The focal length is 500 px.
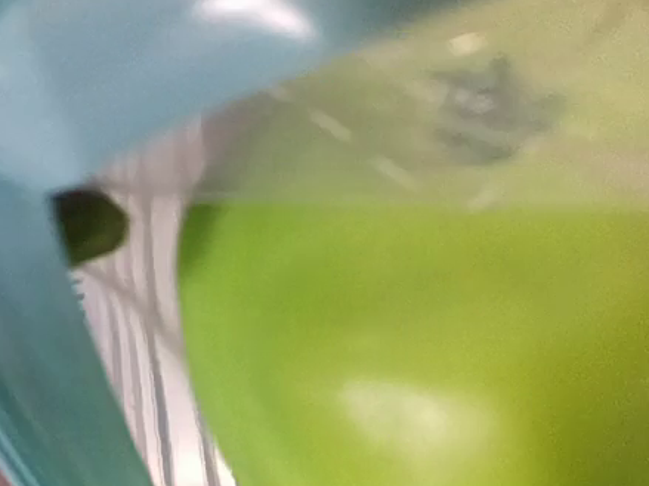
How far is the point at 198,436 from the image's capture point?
0.217m

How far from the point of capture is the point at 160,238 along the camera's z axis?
0.247 m

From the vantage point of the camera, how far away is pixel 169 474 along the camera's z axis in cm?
22.3

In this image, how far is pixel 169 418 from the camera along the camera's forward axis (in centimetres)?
22.7

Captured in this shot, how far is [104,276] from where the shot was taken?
266 mm

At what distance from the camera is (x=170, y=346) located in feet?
0.764

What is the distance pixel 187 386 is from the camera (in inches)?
8.86
